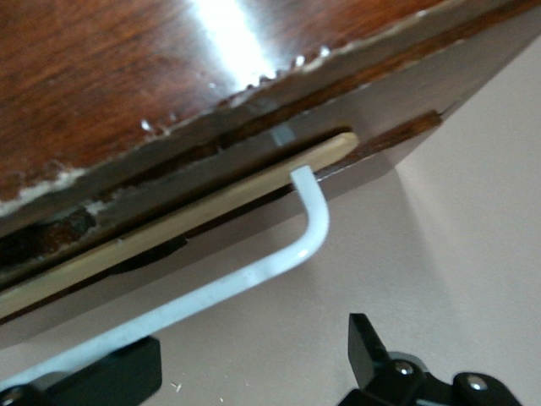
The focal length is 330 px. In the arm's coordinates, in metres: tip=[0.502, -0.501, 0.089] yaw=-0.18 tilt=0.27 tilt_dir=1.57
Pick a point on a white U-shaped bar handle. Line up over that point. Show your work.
White U-shaped bar handle: at (279, 262)
Where the gripper would land: (267, 305)
Gap right in the image: about 0.016 m
Gap up in the image: about 0.033 m
Image right, in the arm's axes = (cos(yaw), sin(yaw)) = (cos(-0.18), sin(-0.18)) = (0.984, -0.179)
Image up, in the arm's axes = (-sin(yaw), cos(yaw)) = (0.179, 0.984)
Move = gap right * image right + gap up * image up = 0.016 * (0.984, -0.179) + 0.033 * (0.179, 0.984) = (0.022, 0.030) m
New position = tip + move = (0.502, -0.501) + (0.022, 0.030) = (0.524, -0.471) m
Distance to move = sqrt(0.022^2 + 0.030^2) = 0.037 m
Lined up before moving (within 0.02 m)? 0.037 >= 0.02, so no
